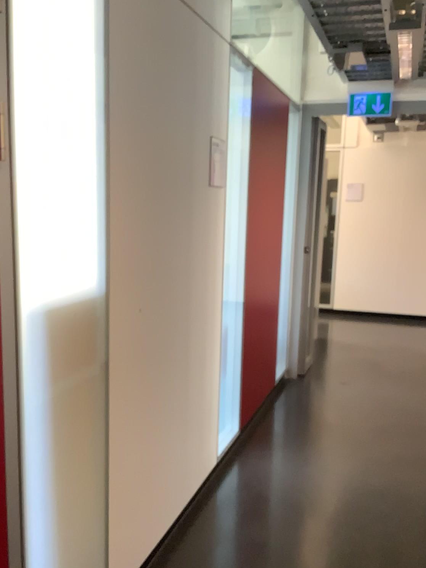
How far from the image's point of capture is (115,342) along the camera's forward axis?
1.97m

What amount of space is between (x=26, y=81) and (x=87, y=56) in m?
0.34

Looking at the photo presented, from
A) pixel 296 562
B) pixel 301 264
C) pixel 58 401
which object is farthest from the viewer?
pixel 301 264

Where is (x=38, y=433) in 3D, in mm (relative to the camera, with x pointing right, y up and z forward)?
(-454, -388, 1576)

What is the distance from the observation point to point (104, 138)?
1.83 metres

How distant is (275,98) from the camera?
380cm

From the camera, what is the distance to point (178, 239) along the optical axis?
2.48m

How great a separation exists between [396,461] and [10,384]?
103 inches

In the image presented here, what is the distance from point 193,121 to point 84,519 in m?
1.59

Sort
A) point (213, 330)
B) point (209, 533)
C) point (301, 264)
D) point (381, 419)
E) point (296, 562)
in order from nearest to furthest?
point (296, 562)
point (209, 533)
point (213, 330)
point (381, 419)
point (301, 264)

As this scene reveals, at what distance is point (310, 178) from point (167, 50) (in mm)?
2964

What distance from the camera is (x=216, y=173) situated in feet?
9.60

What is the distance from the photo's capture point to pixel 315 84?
481 cm

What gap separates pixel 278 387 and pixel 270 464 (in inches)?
59.2

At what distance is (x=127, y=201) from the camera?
78.3 inches

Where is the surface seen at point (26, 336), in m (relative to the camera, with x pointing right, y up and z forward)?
(-0.46, -0.13, 1.50)

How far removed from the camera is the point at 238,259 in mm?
3450

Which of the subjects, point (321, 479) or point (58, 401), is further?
point (321, 479)

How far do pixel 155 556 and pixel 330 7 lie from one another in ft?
8.23

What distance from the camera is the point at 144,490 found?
2277 millimetres

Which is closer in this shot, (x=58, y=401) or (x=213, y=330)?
(x=58, y=401)

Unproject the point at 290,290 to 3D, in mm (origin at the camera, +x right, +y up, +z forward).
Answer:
(610, -52, 4881)
